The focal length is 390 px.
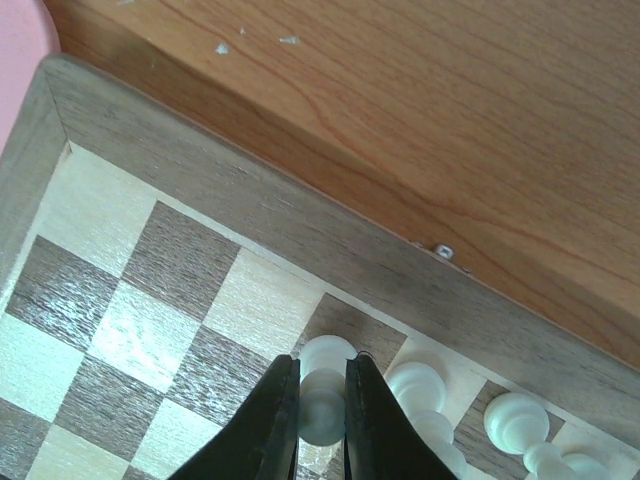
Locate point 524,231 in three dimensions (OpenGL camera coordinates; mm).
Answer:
(76, 3, -145)

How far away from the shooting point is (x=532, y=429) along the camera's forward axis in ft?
0.391

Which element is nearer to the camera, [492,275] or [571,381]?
[571,381]

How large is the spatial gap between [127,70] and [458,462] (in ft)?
0.548

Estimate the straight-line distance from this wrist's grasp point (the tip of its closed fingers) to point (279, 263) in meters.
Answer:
0.042

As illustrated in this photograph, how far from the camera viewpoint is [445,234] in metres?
0.147

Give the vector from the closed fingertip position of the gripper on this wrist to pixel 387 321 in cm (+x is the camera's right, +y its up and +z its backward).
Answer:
(2.1, 0.7, -3.2)

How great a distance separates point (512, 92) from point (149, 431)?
0.175 m

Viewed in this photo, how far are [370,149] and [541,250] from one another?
0.075 m

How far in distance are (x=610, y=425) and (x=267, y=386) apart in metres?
0.125

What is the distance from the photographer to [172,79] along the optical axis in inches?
5.60

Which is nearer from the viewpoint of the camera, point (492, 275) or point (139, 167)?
point (139, 167)

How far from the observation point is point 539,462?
0.345ft

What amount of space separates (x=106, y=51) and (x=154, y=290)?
0.294 ft

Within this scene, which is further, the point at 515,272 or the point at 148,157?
the point at 515,272

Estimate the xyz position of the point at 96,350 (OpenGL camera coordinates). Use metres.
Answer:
(-0.076, -0.038, -0.132)

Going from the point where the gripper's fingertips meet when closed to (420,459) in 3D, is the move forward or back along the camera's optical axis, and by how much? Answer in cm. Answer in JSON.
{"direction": "back", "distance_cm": 4.2}

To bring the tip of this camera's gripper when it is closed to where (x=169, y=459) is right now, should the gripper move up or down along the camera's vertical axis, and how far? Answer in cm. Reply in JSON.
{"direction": "down", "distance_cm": 4.4}

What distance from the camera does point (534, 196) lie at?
0.143m

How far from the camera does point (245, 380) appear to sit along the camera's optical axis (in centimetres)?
13.2

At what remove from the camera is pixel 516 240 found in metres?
0.146

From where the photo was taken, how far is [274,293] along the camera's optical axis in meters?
0.127

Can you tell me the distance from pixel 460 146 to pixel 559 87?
1.56 inches

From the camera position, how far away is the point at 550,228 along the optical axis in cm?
14.5

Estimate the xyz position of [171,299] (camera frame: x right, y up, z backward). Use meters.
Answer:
(-0.049, -0.020, -0.129)
